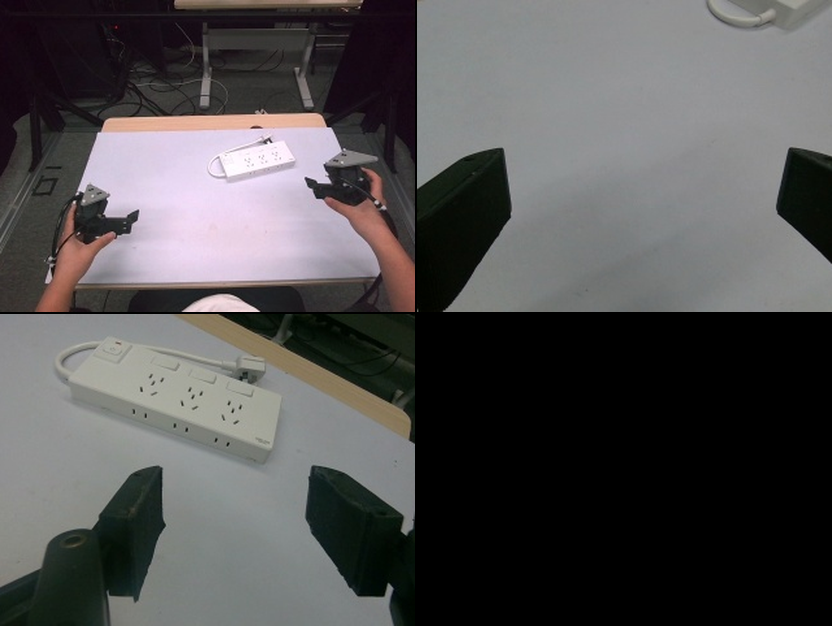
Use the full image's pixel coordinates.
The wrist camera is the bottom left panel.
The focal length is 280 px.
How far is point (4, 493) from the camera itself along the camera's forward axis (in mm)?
226

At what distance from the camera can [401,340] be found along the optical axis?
1.306m

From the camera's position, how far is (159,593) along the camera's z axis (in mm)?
206

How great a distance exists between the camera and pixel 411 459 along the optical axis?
0.342 metres

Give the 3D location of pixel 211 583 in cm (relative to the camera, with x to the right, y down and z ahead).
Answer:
(0.4, 8.8, 21.8)

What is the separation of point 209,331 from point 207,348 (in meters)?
0.088

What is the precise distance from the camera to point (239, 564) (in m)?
0.231

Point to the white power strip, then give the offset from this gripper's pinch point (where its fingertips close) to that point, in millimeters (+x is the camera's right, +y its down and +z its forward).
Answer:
(175, 395), offset (-42, -83, 178)

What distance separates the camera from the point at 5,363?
0.995 ft

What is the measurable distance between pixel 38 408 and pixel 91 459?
8.3 cm

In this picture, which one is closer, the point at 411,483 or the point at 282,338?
the point at 411,483

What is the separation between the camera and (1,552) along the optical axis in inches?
7.95

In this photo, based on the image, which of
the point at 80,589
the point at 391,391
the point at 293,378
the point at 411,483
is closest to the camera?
the point at 80,589

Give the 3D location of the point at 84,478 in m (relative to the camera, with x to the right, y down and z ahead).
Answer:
(-0.107, 0.007, 0.246)

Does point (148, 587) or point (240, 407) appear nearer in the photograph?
point (148, 587)

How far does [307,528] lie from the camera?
0.855 feet

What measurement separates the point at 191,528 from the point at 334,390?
12.99 inches
